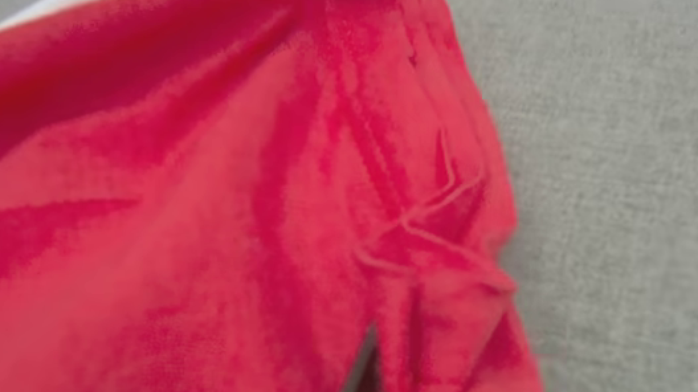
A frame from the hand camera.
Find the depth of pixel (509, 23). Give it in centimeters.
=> The camera is 19.0 cm from pixel (509, 23).
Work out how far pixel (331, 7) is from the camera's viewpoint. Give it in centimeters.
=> The depth is 18.1 cm.
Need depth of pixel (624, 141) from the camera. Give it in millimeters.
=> Looks like 150 mm.
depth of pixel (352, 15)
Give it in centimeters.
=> The depth is 17.6 cm.
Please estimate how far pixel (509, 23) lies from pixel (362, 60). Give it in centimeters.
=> Somewhere around 5.1 cm.
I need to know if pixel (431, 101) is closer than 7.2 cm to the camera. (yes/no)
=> no
